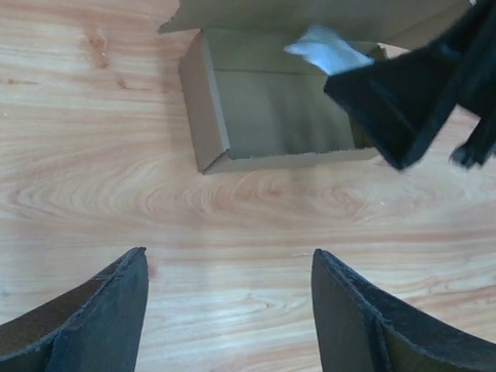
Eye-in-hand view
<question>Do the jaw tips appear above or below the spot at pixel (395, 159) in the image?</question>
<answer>below</answer>
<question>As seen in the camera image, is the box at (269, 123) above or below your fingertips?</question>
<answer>above</answer>
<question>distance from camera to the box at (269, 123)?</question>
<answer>15.2 in</answer>
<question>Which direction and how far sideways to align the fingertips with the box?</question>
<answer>right 1.3 in</answer>
